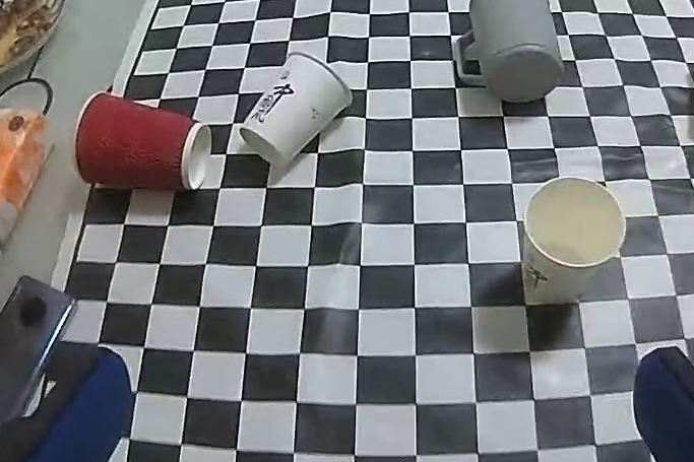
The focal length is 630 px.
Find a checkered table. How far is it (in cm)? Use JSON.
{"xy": [375, 395], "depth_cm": 45.0}
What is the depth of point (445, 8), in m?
0.70
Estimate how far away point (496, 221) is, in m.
0.53
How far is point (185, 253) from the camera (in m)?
0.53
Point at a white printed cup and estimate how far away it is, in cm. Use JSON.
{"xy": [296, 116], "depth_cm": 55.1}
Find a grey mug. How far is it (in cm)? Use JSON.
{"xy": [512, 40], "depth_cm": 55.8}
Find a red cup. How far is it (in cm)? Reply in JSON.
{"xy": [138, 143], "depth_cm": 52.0}
